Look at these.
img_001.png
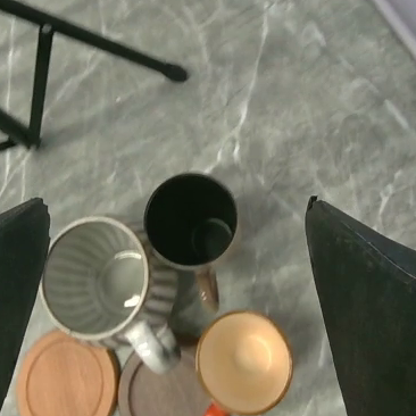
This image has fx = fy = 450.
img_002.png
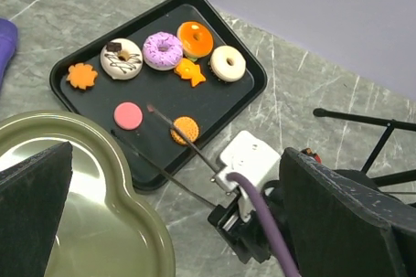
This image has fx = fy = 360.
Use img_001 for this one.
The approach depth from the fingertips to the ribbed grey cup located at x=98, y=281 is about 76 millimeters.
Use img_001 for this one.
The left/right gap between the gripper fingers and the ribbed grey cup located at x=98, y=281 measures 75 millimeters left.
